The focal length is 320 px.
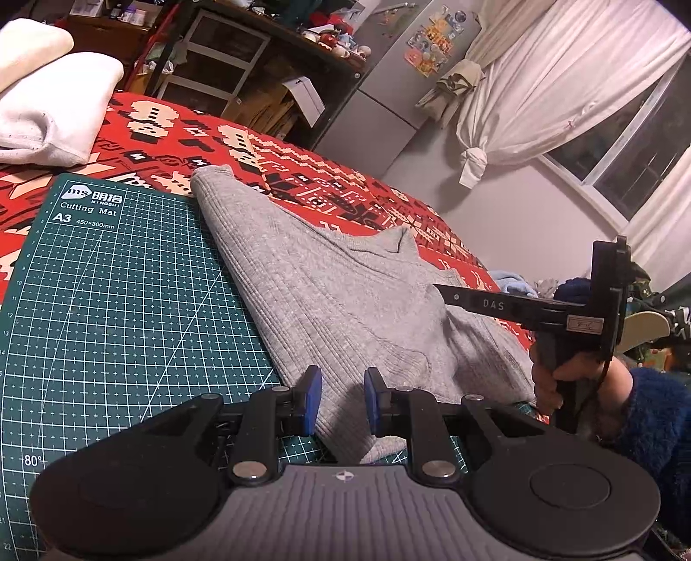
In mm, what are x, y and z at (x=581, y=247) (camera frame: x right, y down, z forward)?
(1025, -231, 1106)

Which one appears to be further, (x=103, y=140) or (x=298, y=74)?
(x=298, y=74)

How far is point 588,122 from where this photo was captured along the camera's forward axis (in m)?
0.980

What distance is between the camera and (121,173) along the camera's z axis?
0.651 feet

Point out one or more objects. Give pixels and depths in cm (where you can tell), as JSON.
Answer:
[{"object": "green cutting mat", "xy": [108, 302], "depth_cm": 13.1}, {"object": "grey fridge", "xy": [389, 99], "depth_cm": 151.8}, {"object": "window", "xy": [626, 151]}, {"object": "fuzzy navy sleeve", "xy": [652, 427]}]

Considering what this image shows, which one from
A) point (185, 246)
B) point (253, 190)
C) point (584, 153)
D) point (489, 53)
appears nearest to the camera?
point (185, 246)

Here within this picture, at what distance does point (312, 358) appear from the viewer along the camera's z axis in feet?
0.561

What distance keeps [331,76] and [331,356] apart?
1.790 m

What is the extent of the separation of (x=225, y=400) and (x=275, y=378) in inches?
1.35

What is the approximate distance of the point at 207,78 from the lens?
136.9cm

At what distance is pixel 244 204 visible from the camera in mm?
212

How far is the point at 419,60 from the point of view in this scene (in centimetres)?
135.0

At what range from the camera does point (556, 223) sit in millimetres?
1199

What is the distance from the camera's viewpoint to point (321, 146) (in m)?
1.635

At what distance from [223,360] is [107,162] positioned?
20.5 cm

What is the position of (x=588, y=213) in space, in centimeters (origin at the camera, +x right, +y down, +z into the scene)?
(106.8, -38.6, 107.8)

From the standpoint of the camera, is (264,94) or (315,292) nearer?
(315,292)

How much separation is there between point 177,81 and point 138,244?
1.820 metres
